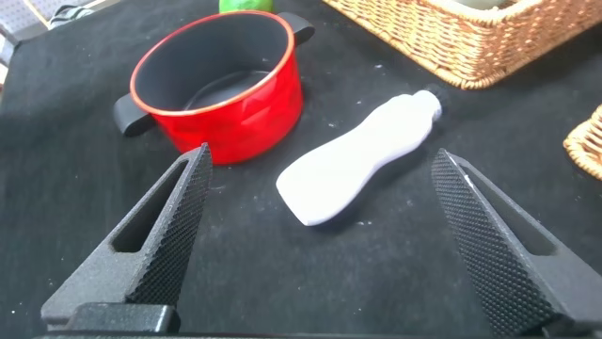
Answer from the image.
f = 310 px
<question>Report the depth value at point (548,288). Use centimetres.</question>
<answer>About 7.0 centimetres.</answer>
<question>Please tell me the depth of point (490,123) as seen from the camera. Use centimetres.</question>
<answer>24.6 centimetres, roughly.</answer>
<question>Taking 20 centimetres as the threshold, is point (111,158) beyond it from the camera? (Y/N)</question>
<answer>Y.</answer>
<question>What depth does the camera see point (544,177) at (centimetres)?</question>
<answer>Looks like 21.0 centimetres.</answer>
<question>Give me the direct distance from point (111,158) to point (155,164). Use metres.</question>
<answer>Roughly 0.056 metres.</answer>
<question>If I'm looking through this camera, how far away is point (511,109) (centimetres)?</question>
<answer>Around 25.0 centimetres.</answer>
